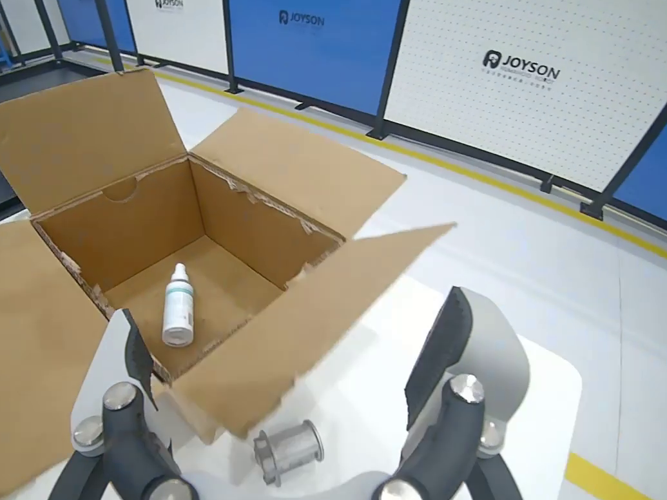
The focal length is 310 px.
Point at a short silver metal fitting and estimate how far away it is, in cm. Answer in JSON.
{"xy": [287, 452], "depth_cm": 31.7}
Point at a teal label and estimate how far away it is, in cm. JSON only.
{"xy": [178, 313], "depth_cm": 40.5}
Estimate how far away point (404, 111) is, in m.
2.125
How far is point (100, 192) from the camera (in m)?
0.402
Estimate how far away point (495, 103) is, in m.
1.789
